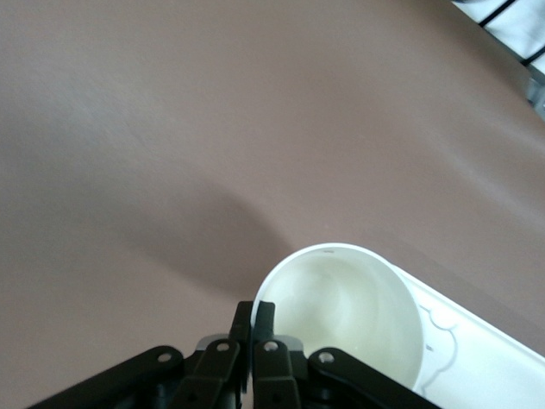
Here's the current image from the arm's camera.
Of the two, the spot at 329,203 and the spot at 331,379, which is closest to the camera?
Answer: the spot at 331,379
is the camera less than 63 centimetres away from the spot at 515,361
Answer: yes
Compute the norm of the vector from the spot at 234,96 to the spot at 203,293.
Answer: 16 centimetres
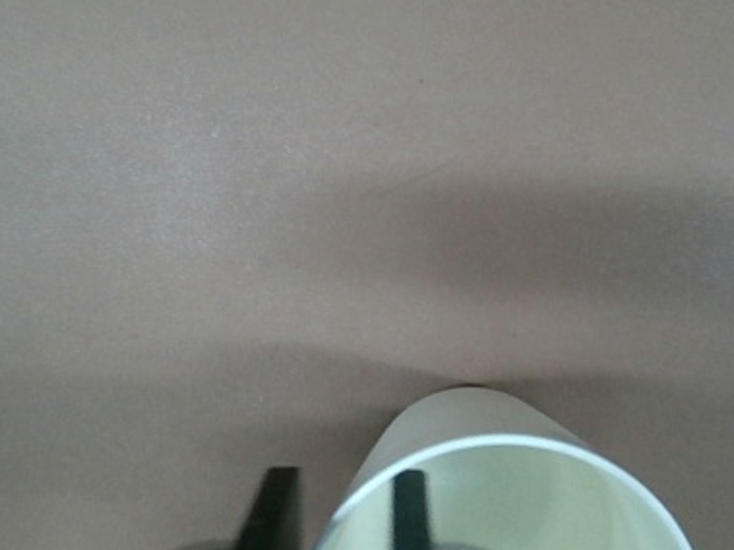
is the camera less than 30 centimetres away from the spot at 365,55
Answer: yes
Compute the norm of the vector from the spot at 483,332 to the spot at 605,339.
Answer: 3 centimetres
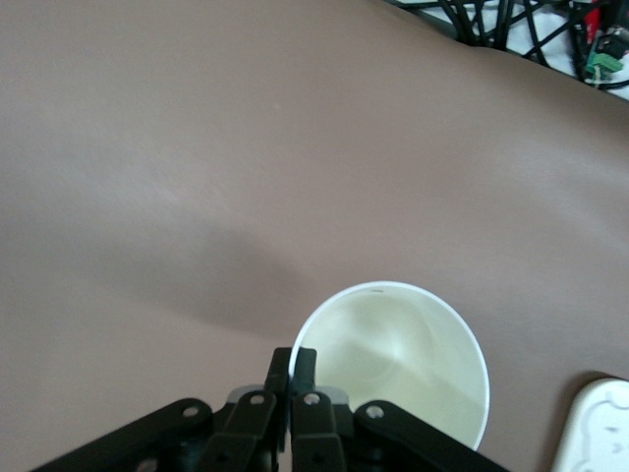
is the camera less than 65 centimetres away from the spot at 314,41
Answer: yes
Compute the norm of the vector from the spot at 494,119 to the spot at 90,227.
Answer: 34 centimetres
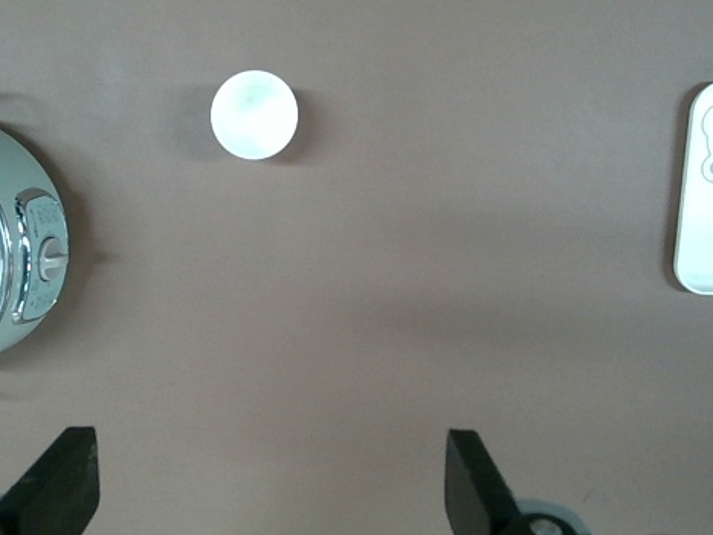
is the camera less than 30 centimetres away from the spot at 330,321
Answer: no
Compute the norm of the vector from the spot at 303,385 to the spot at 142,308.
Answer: 19 centimetres
